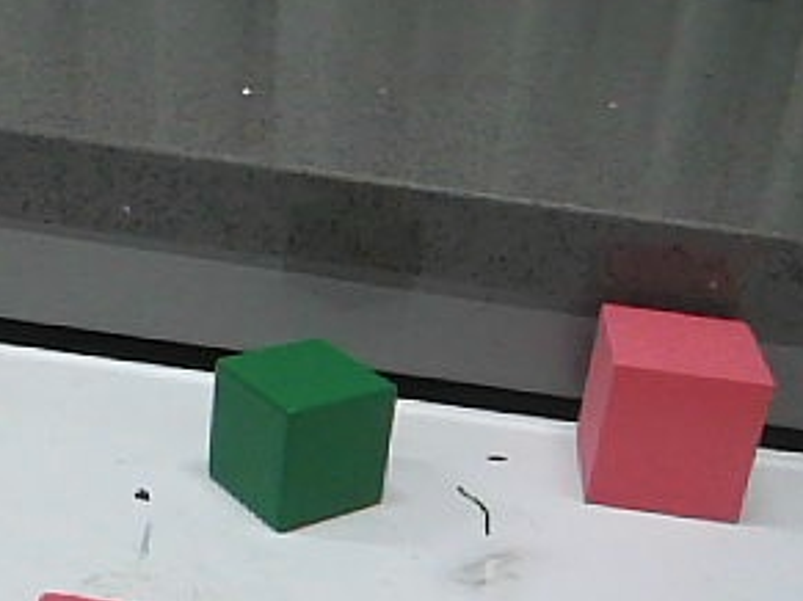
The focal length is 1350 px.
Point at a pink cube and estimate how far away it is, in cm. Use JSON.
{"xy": [680, 390], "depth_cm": 49.6}
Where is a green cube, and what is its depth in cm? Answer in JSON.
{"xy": [304, 414], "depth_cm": 46.0}
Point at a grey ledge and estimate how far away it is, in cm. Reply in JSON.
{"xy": [451, 155], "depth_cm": 59.2}
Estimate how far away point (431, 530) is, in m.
0.49
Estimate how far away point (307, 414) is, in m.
0.46
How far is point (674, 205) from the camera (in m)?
0.56
